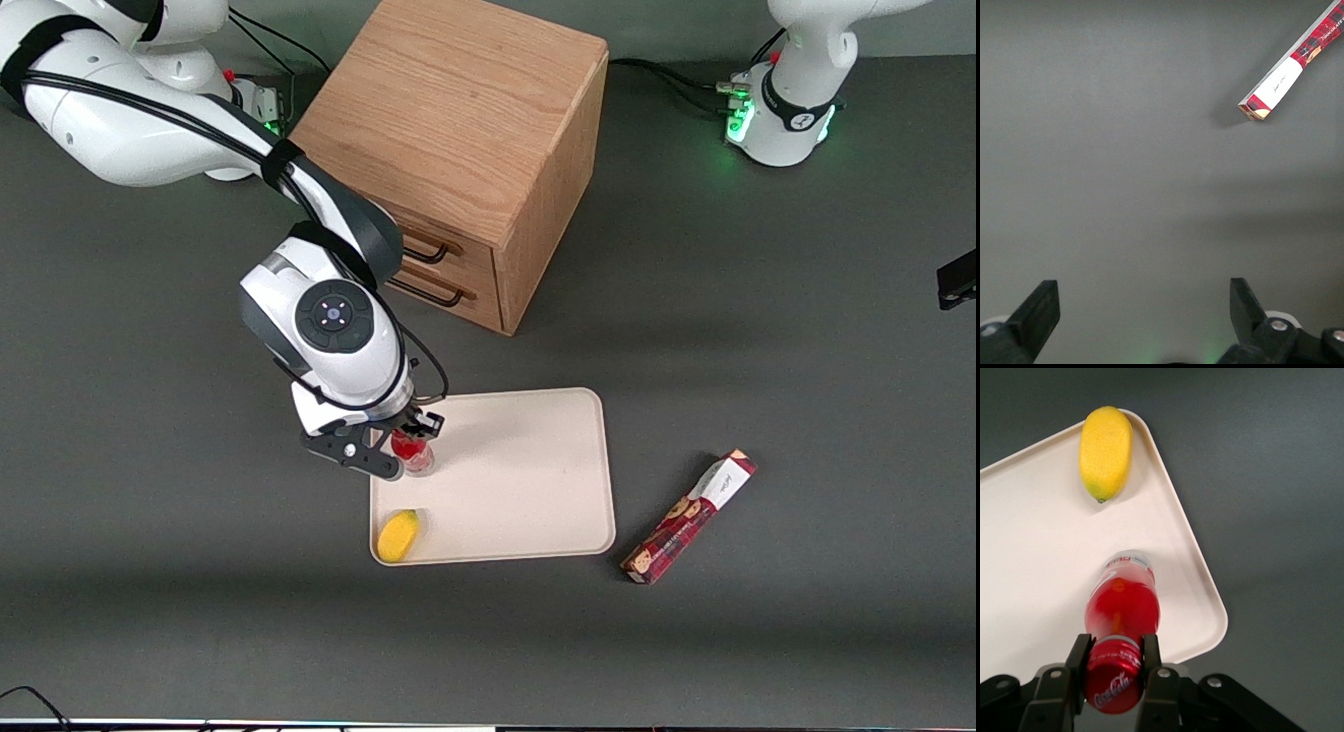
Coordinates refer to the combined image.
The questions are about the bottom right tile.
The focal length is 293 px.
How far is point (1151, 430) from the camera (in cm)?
29.3
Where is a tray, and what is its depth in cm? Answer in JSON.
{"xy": [1000, 595], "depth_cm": 31.0}
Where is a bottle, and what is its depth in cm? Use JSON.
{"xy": [1122, 603], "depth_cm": 16.9}
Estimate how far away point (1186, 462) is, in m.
0.295
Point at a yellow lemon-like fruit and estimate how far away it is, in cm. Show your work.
Location: (1106, 453)
Edge pixels: (1105, 406), (1105, 500)
Size in the image = 500 − 406 = 94 px
Physical size ≈ 8.1 cm
Depth = focal length × physical size / size in the image = 293 × 8.1 / 94 = 25.2 cm
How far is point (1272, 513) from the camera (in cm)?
30.0
